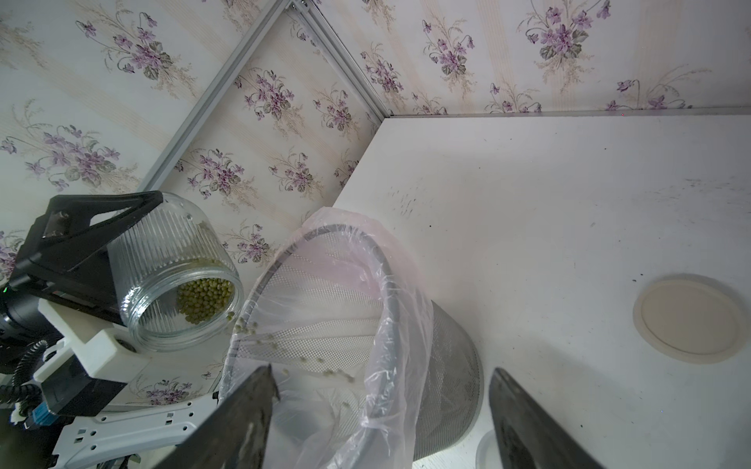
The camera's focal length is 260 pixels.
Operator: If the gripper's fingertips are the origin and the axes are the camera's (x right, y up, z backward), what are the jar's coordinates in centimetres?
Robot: -16.9, 3.6, -11.5
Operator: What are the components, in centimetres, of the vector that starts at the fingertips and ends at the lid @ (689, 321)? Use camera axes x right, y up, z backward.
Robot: 34.2, -4.1, -19.4
